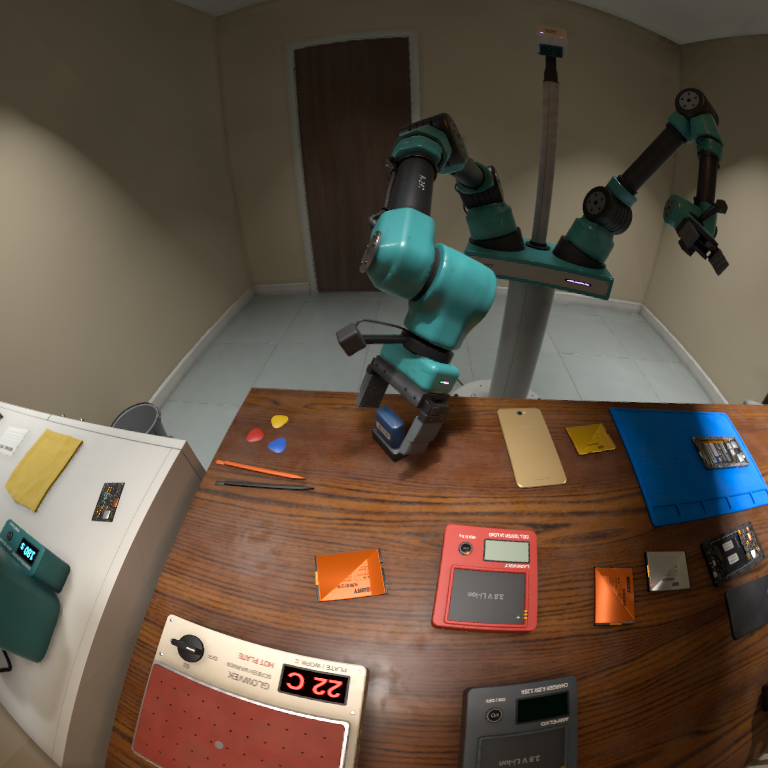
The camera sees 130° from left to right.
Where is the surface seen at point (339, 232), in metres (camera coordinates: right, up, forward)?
(-0.336, 1.143, 2.357)

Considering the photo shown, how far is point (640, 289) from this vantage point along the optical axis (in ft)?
7.473

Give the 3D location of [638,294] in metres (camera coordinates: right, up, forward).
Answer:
(2.242, 0.788, 2.311)

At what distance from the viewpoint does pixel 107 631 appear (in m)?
0.214

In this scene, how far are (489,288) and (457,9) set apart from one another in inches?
98.33

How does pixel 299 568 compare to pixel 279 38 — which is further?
pixel 279 38

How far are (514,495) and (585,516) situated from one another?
4.11 inches

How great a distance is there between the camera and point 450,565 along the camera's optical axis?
0.316 metres

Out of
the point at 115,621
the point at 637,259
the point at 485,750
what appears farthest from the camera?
the point at 637,259

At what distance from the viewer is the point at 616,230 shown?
2.625 ft

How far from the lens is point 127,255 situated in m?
1.284

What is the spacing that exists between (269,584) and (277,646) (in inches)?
2.94

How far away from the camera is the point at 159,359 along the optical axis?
164.2cm

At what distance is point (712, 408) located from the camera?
483 mm

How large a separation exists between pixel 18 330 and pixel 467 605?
1.586 m

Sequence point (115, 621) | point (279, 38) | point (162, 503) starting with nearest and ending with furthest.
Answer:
point (115, 621) → point (162, 503) → point (279, 38)

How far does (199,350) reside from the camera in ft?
6.636

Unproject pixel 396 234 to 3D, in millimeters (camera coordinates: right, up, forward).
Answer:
(13, 155, 326)

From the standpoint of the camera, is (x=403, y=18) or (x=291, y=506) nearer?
(x=291, y=506)

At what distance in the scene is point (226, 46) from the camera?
1.367m

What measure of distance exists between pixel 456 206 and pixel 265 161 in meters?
1.448

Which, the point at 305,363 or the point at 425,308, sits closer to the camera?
the point at 425,308

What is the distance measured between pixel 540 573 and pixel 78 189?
6.359 ft
